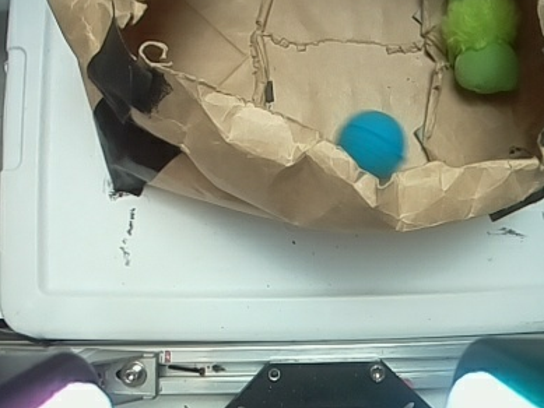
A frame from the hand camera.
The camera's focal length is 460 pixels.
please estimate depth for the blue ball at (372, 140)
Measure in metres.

0.28 m.

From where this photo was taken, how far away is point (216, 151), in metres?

0.19 m.

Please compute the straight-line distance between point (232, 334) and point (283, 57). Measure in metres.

0.18 m.

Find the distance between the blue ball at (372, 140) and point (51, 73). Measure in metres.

0.21 m.

